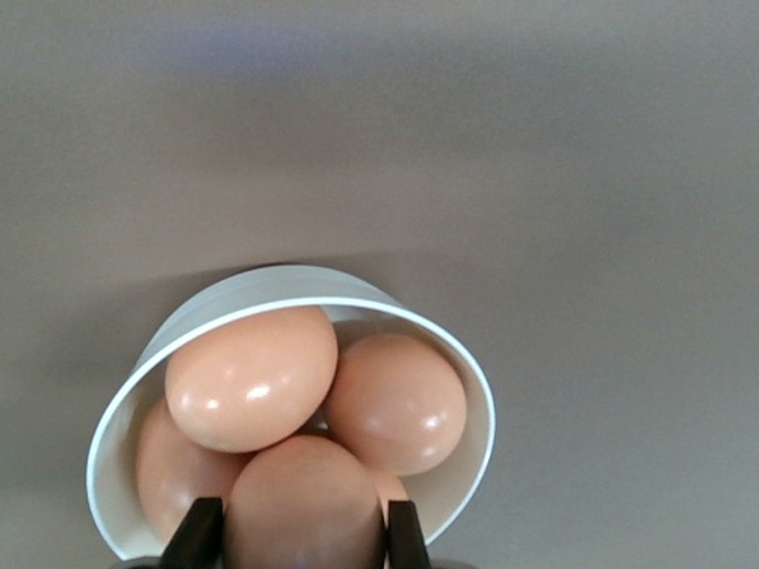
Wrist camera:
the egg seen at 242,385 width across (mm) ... 46
